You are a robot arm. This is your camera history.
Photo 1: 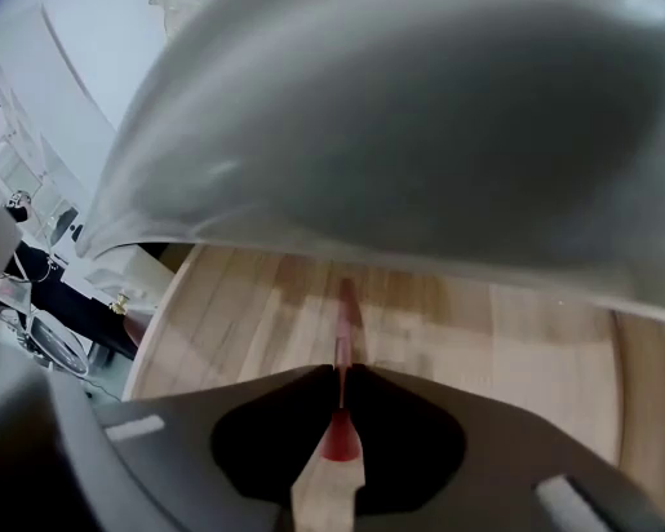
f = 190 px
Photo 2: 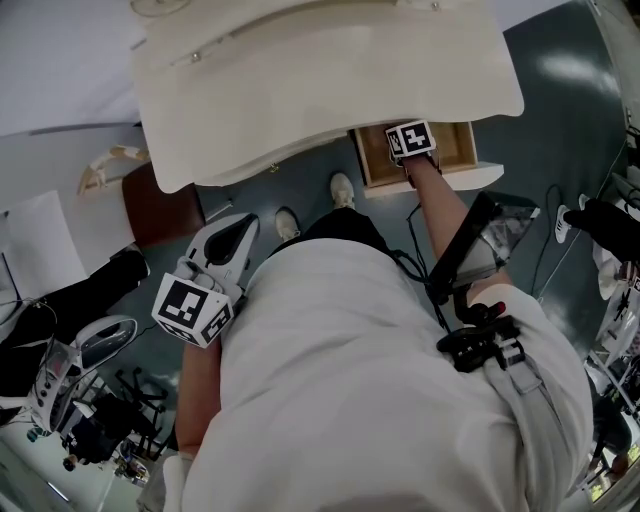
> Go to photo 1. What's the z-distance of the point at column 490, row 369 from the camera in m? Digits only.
0.100
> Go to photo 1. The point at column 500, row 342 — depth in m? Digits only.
0.106
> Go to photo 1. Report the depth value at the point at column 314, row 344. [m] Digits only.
0.155
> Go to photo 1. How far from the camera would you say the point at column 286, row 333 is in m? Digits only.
0.166
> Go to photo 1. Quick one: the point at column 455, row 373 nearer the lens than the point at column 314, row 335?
yes
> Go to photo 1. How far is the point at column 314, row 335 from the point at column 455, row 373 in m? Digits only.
0.113
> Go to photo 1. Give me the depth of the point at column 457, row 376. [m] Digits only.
0.107
